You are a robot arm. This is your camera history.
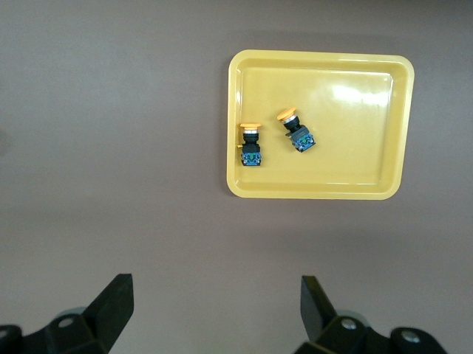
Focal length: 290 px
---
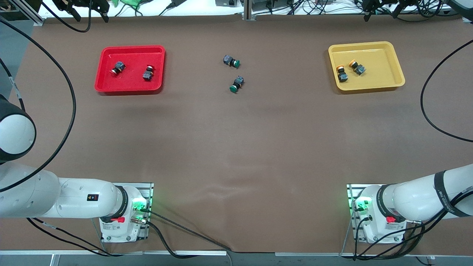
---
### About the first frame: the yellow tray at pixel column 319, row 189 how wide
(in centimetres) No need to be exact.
Approx. 34 centimetres

